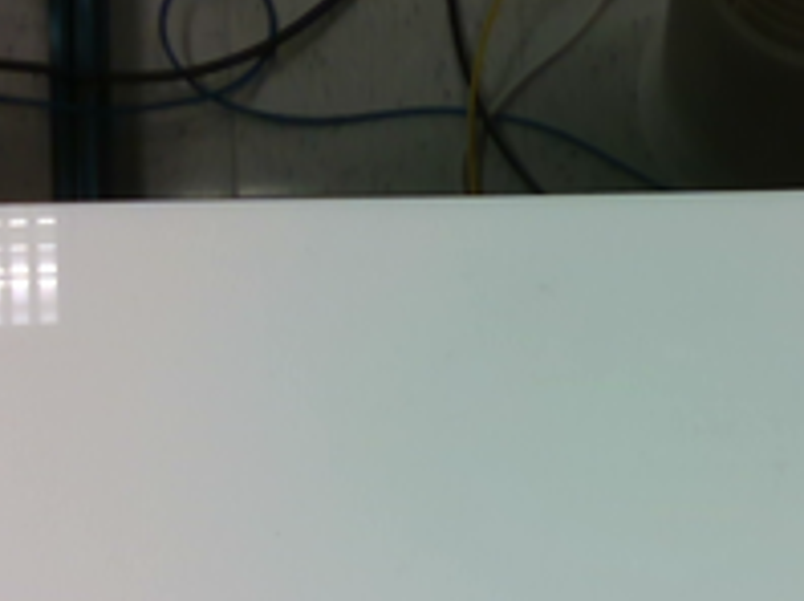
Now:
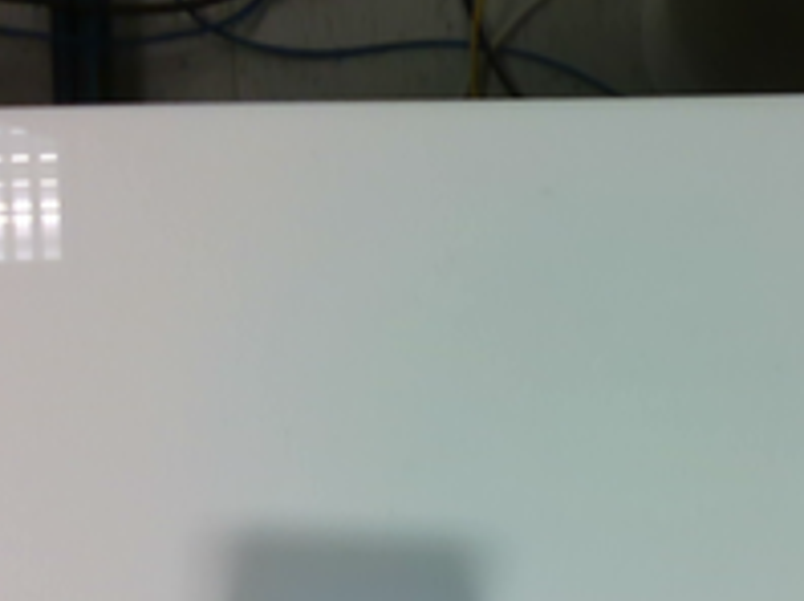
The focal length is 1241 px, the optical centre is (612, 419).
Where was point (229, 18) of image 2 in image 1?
[227, 86]
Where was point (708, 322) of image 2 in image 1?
[709, 422]
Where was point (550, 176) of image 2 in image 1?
[547, 275]
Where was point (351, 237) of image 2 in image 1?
[345, 337]
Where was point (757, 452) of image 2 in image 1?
[760, 555]
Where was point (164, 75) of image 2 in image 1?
[162, 142]
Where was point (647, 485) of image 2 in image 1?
[648, 589]
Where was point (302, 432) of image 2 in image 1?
[293, 536]
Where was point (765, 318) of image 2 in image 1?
[767, 418]
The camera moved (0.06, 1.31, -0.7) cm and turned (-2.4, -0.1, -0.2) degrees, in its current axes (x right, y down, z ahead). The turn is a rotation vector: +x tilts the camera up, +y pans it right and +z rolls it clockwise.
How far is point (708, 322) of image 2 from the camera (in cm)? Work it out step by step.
Match in image 1: (709, 422)
Lens distortion: small
With the camera's turn undone = (709, 422) rotated by (2.4, 0.1, 0.2) degrees = (711, 370)
Disparity in y = 370 - 322 = 48 px
Pixels from centre = 370 - 419 = -49 px
Depth = (focal length × move down - pixels from centre × move ahead) / disparity = (1241 × 1.31 - (-49) × (-0.7)) / 48 = (1625.71 - 34.3) / 48 = 1591.41 / 48 = 33.2 cm
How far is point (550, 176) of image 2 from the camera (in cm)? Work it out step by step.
Match in image 1: (547, 275)
Lens distortion: small
With the camera's turn undone = (547, 275) rotated by (2.4, 0.1, 0.2) degrees = (549, 222)
Disparity in y = 222 - 176 = 46 px
Pixels from centre = 222 - 419 = -197 px
Depth = (focal length × move down - pixels from centre × move ahead) / disparity = (1241 × 1.31 - (-197) × (-0.7)) / 46 = (1625.71 - 137.9) / 46 = 1487.81 / 46 = 32.3 cm
